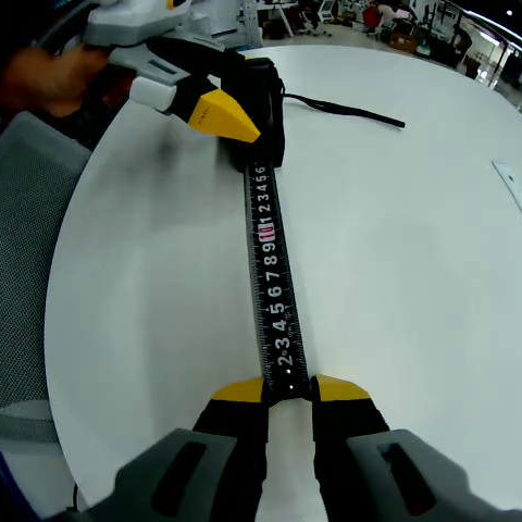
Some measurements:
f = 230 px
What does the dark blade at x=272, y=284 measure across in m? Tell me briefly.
Roughly 0.021m.
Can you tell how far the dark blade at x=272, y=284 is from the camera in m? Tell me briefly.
Roughly 0.127m.
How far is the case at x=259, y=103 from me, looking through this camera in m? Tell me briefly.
It's roughly 0.130m from the lens.
